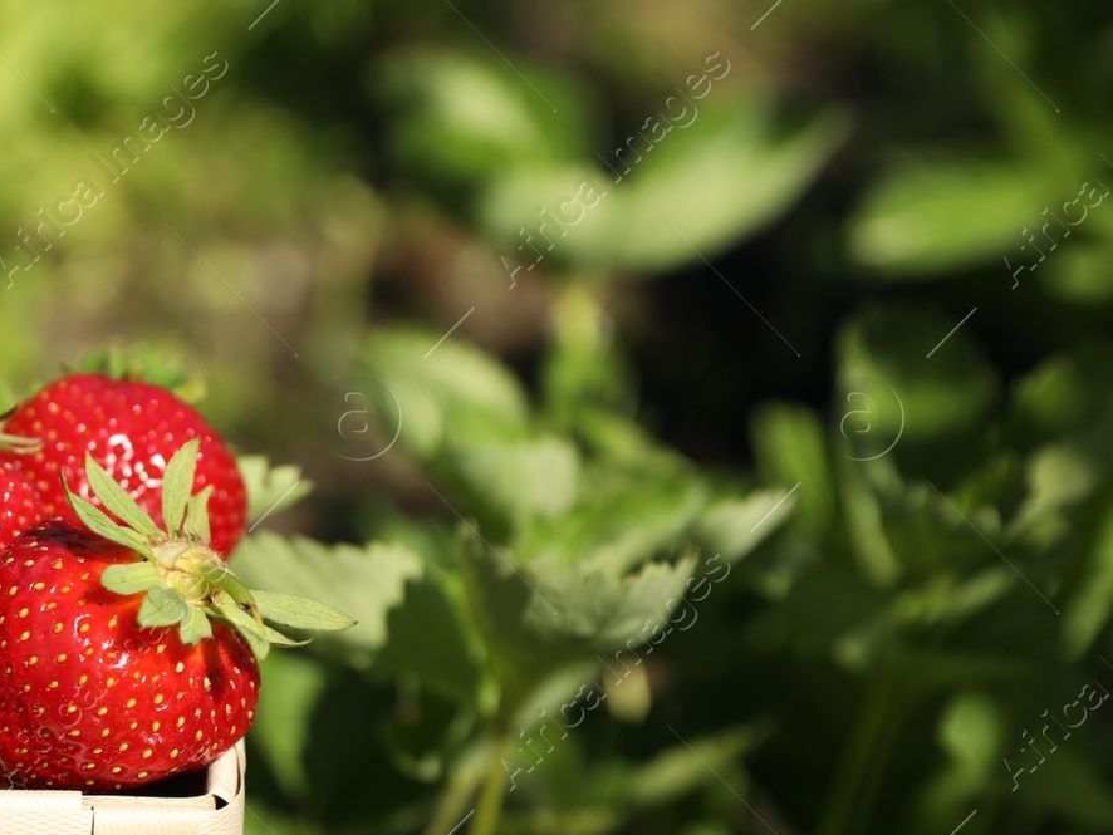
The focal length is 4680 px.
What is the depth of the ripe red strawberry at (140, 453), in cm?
69.0
